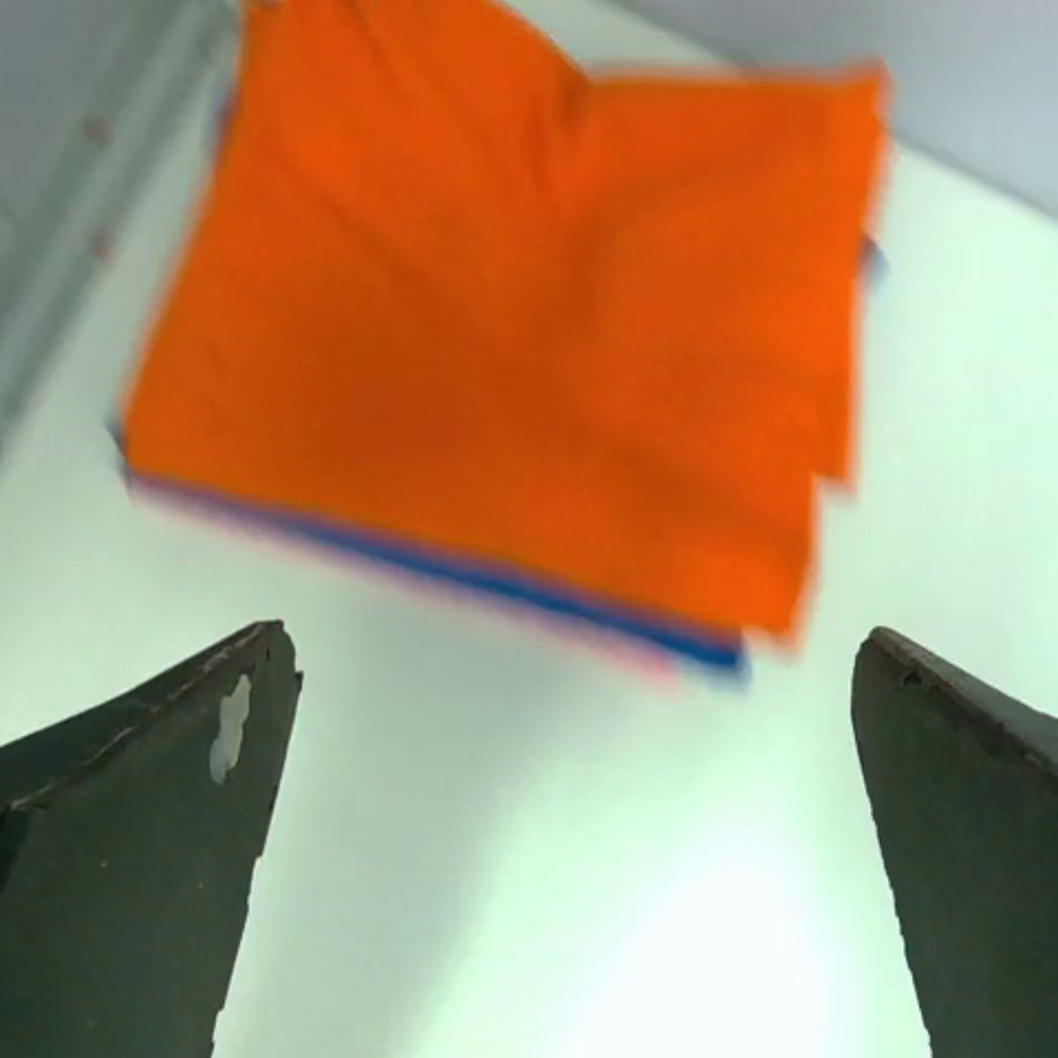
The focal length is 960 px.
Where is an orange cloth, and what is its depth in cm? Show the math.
Position in the image: (499, 351)
Edges: (209, 190), (851, 365)
Apparent size = √((851 − 209)² + (365 − 190)²) = 665 px
Real size ≈ 23.9 cm
Depth = focal length × real size ÷ apparent size = 960 × 23.9 ÷ 665 = 34.5 cm
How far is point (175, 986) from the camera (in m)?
0.106
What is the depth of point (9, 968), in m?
0.076
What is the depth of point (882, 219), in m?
0.431
